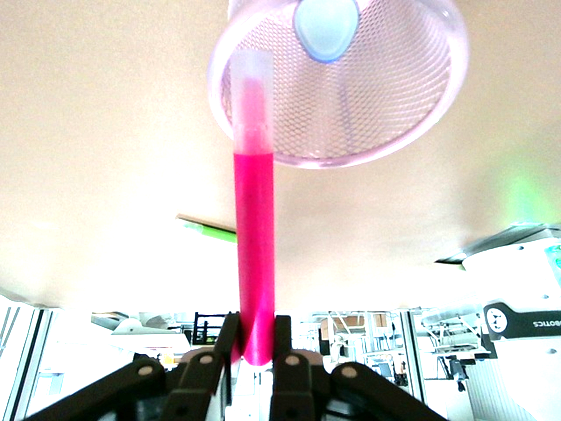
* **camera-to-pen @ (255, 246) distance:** 12.9 cm
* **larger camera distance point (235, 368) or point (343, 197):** Point (343, 197)
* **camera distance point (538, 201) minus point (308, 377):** 30.0 cm
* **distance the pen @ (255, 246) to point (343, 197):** 26.9 cm
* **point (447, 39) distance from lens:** 10.2 cm
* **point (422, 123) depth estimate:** 13.2 cm
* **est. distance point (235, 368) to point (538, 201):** 43.1 cm
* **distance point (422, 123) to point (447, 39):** 3.5 cm
